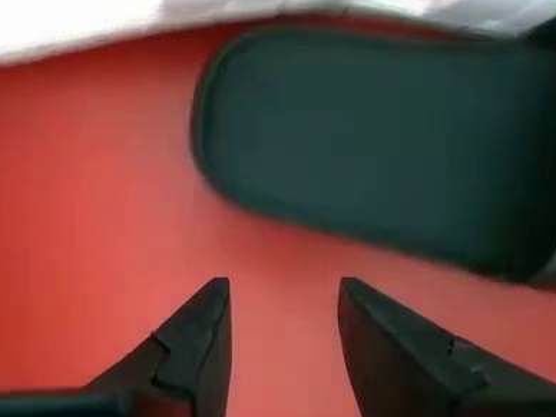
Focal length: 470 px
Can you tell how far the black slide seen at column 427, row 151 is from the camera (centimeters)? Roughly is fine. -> 18 centimeters
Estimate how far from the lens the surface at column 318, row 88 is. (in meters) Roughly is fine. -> 0.18 meters
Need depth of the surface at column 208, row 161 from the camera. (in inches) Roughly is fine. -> 7 inches
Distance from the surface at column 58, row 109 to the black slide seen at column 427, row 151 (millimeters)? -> 154 millimeters
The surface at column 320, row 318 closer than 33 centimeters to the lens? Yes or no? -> yes
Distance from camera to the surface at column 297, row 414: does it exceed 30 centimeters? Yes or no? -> no
